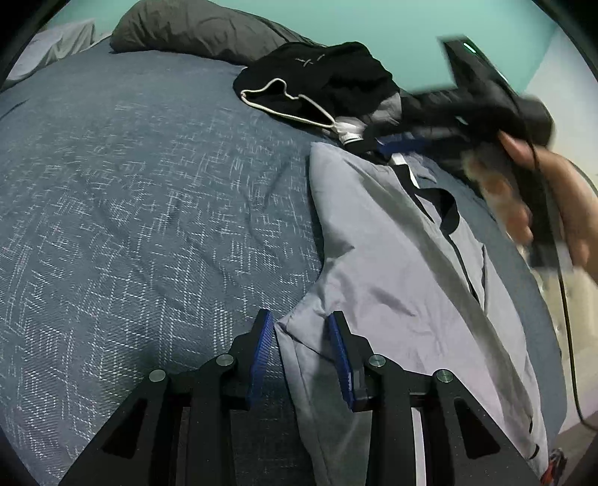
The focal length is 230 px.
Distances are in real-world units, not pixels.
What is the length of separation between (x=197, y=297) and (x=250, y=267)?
0.131 ft

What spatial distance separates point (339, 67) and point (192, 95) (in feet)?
0.849

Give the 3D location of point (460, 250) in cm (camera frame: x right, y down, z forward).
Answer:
(27.9, -2.1, 34.1)

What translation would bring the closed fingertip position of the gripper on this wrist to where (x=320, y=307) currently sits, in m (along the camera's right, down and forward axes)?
(0.012, -0.008, 0.006)

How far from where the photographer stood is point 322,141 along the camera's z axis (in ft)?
1.114

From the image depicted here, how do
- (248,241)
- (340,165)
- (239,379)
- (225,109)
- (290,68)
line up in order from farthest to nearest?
(290,68) → (225,109) → (340,165) → (248,241) → (239,379)

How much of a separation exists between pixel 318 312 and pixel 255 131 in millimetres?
236

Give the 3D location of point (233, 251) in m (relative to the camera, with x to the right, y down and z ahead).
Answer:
(-0.043, -0.007, 0.145)

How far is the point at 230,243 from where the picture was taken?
0.147 meters

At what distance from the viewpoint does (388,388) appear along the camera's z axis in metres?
0.065

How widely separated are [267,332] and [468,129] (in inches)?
7.85

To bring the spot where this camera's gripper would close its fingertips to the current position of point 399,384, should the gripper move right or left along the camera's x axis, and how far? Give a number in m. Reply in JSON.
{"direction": "right", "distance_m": 0.033}

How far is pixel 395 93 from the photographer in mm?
383

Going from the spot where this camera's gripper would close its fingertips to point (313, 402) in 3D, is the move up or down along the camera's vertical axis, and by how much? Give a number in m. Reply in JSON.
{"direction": "down", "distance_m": 0.037}

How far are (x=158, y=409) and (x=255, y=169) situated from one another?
0.204m

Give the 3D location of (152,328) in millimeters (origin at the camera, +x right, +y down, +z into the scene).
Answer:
(-73, 33, 97)

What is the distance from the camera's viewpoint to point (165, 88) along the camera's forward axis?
24.4cm

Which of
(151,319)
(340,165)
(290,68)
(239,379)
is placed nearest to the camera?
(239,379)

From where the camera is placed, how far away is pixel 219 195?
16.8 cm

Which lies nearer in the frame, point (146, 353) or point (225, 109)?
point (146, 353)

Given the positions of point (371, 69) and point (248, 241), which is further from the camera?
point (371, 69)

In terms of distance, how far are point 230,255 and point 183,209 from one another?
0.160 ft

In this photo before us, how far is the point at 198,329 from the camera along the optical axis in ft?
0.358

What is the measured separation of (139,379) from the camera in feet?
0.262

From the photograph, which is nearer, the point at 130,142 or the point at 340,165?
the point at 130,142

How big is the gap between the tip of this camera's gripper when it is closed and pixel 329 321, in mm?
19

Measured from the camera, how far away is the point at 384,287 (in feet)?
0.507
